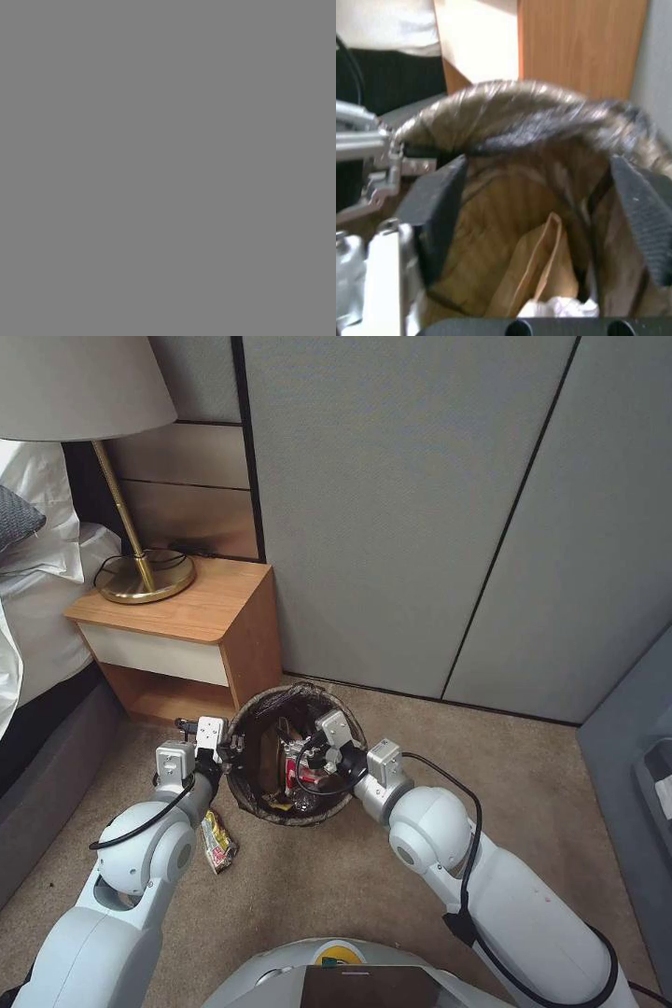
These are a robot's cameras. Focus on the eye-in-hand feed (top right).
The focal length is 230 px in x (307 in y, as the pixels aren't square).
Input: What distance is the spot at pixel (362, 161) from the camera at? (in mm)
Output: Roughly 167 mm.
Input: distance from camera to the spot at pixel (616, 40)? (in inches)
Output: Roughly 15.5 in.
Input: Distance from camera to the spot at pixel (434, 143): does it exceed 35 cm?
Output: Nope.
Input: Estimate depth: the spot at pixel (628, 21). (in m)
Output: Roughly 0.390 m.
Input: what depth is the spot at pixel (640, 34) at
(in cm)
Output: Roughly 42.4 cm.
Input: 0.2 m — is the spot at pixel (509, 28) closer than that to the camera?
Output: Nope.
